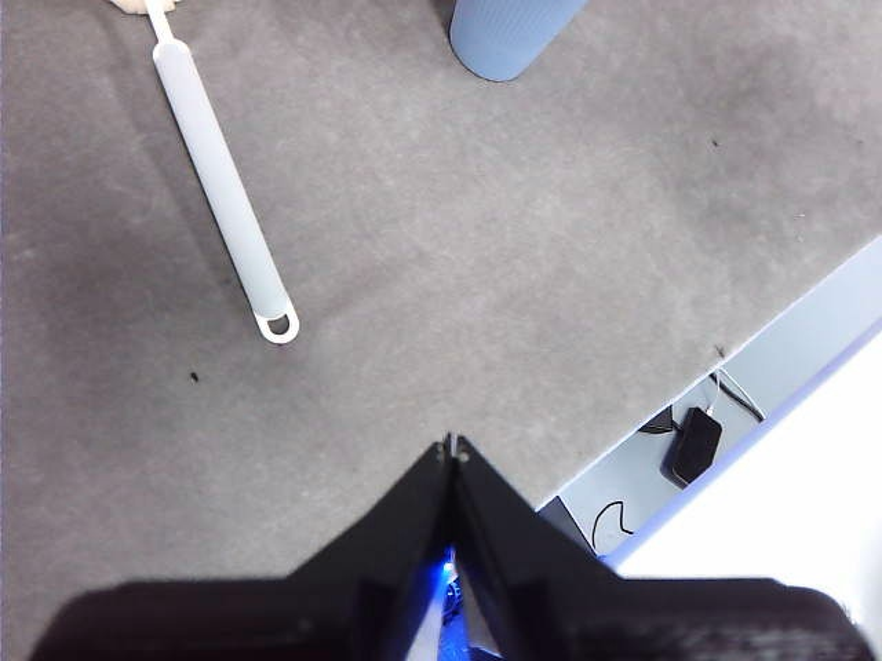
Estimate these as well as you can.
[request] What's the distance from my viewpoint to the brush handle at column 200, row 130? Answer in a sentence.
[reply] The range from the camera to the brush handle at column 200, row 130 is 31.9 centimeters.
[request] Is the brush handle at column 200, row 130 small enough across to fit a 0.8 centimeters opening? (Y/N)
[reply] N
